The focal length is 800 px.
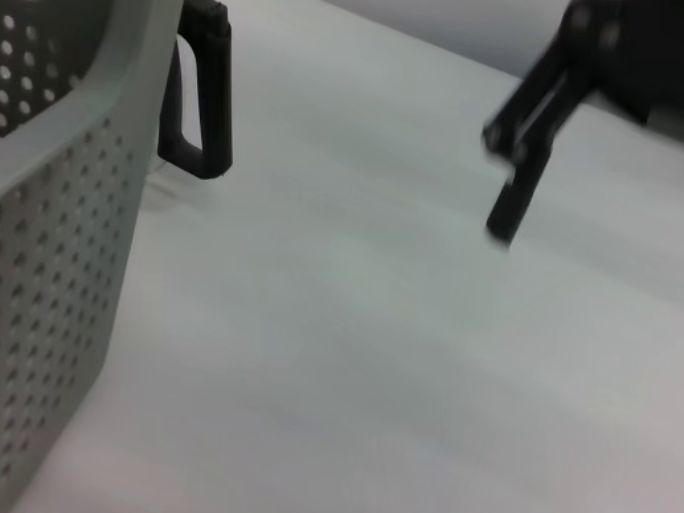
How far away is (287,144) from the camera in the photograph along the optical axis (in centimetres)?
53.0

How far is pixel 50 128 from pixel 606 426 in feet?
1.044

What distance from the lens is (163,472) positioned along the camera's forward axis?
1.002ft

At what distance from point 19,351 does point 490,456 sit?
22.0 cm

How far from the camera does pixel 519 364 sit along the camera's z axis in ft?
1.381

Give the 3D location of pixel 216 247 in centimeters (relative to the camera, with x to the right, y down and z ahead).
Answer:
(-6.6, -0.5, 42.2)

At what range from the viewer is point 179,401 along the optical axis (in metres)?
0.334

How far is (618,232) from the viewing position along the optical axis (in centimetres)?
56.8

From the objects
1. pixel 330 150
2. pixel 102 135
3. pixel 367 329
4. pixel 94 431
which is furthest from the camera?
pixel 330 150

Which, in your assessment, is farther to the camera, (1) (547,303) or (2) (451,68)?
(2) (451,68)

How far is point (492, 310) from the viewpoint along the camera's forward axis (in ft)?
1.480

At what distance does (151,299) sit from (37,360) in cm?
14.5

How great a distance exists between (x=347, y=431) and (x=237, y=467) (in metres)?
0.054

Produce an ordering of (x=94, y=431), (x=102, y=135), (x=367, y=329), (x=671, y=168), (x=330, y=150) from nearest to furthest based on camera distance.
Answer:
1. (x=102, y=135)
2. (x=94, y=431)
3. (x=367, y=329)
4. (x=330, y=150)
5. (x=671, y=168)

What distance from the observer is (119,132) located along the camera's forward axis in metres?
0.232

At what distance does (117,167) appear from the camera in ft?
0.792

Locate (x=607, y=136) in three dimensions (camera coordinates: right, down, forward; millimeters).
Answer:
(228, -103, 702)

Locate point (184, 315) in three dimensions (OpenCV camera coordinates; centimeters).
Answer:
(-7.4, 2.8, 37.6)

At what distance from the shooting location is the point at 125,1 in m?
0.198

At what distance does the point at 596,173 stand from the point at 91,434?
45.5cm

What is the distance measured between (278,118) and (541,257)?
199 mm

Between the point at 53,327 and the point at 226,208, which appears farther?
the point at 226,208

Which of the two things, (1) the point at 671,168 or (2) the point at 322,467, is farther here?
(1) the point at 671,168
